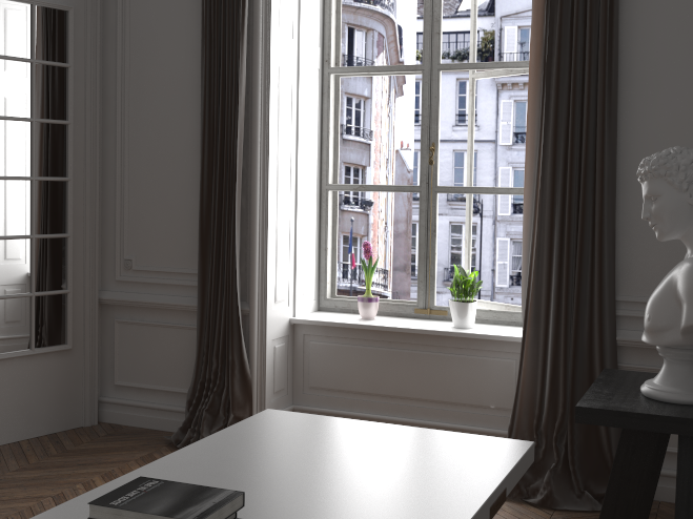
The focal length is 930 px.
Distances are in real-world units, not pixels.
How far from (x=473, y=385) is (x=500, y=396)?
0.52 ft

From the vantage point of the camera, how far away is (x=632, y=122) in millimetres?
4492

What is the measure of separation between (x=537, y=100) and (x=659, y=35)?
646mm

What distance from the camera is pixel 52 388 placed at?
18.1ft

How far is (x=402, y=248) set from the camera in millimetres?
8640

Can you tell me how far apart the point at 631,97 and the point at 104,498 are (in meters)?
3.42

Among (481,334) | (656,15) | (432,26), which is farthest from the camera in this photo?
(432,26)

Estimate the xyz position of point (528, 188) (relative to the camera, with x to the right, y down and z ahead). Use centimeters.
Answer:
(90, -35, 461)

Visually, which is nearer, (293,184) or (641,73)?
(641,73)

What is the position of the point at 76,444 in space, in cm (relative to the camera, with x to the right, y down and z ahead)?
(-153, 105, 532)

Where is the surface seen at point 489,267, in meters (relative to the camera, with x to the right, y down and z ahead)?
(1.30, 0.07, 8.44)

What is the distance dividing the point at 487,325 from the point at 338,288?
3.41 m

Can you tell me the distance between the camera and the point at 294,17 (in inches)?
216

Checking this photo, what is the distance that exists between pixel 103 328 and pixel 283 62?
6.54ft

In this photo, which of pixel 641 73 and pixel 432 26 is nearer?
pixel 641 73

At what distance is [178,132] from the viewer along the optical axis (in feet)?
18.1

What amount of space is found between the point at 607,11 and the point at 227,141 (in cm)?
217

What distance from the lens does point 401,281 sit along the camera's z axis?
8.67m

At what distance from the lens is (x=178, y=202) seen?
5.54m

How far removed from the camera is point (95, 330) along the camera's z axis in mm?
5692

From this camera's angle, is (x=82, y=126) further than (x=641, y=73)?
Yes

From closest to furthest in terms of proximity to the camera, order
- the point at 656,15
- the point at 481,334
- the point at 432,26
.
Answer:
1. the point at 656,15
2. the point at 481,334
3. the point at 432,26

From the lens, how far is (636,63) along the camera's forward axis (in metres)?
4.47
